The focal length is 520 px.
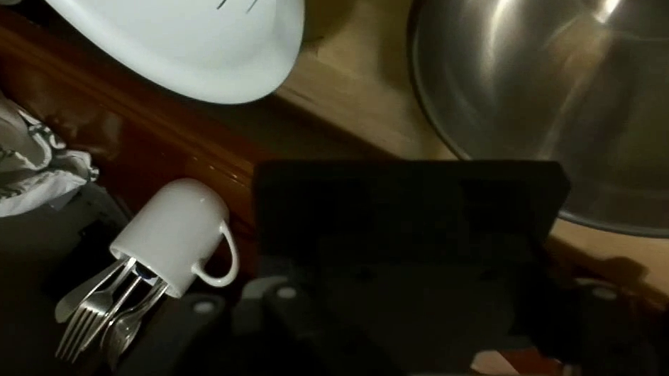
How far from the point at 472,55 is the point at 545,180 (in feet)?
0.672

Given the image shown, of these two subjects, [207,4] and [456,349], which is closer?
[456,349]

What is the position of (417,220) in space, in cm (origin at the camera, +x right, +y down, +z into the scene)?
(2.3, 0.9, 14.8)

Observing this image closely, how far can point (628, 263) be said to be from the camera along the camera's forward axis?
0.522 meters

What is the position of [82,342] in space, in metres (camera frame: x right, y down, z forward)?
(-0.255, 0.156, 0.512)

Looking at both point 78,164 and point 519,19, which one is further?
point 78,164

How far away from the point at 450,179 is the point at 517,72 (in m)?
0.238

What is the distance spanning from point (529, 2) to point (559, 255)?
12.31 inches

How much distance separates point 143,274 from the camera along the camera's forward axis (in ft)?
1.655

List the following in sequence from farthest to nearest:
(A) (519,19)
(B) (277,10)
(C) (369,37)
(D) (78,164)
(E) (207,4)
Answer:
(D) (78,164)
(C) (369,37)
(E) (207,4)
(A) (519,19)
(B) (277,10)

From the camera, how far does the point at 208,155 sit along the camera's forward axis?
46.6cm

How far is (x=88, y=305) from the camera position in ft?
1.652

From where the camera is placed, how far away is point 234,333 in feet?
0.373

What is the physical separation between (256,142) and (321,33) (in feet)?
0.397

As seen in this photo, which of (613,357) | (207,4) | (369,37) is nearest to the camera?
(613,357)

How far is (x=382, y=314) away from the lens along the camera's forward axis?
0.139 metres

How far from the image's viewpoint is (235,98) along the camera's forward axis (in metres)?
0.346

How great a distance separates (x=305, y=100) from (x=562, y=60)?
0.963 ft

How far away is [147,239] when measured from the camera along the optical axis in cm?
45.8

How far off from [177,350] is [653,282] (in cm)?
55.2

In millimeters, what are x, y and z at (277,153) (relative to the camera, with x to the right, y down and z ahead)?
(-52, -31, 469)

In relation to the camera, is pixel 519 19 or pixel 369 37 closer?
pixel 519 19

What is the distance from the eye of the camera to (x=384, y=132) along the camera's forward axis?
0.564 meters
